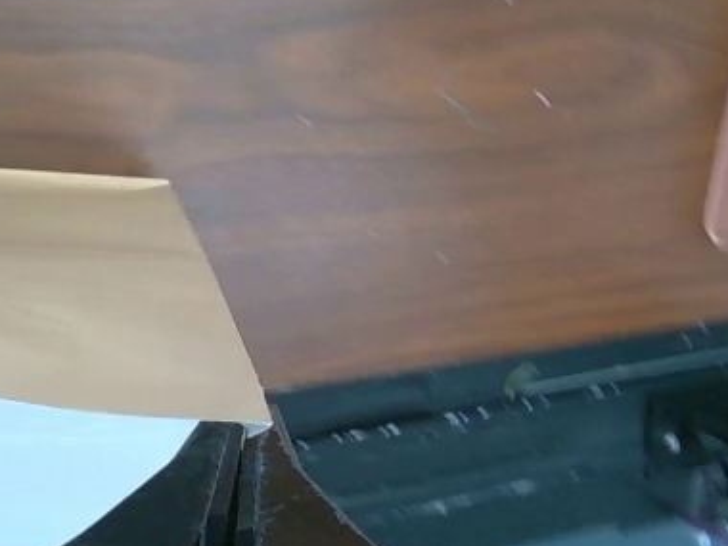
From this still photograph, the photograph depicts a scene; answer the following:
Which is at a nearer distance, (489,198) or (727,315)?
(489,198)

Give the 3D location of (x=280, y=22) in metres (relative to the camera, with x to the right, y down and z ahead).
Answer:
(-0.044, -0.130, 0.385)

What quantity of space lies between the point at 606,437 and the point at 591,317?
0.095m

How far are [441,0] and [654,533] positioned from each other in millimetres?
435

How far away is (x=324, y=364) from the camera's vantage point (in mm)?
448

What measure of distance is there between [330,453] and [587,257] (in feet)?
0.692

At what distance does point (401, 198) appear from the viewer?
17.31 inches

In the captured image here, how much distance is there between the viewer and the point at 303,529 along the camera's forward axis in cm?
8.1

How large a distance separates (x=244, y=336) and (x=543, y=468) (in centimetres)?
24.6

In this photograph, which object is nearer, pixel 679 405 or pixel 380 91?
pixel 380 91

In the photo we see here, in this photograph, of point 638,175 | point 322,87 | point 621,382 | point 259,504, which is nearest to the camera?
point 259,504

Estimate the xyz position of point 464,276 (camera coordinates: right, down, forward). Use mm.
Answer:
(61, 3, 472)

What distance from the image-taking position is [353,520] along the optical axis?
0.481 m

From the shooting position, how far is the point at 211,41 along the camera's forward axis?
373mm

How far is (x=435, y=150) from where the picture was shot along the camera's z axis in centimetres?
44.1

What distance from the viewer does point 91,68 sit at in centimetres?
35.3

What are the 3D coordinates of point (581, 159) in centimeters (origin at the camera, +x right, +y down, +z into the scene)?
(13.5, -7.1, 48.5)

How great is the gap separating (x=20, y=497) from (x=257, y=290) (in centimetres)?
17.0

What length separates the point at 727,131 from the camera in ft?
1.716

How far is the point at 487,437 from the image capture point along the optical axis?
511 mm

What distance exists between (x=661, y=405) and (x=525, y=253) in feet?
0.571

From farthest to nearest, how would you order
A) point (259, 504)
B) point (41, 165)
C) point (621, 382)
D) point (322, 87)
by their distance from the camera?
point (621, 382) > point (322, 87) > point (41, 165) > point (259, 504)
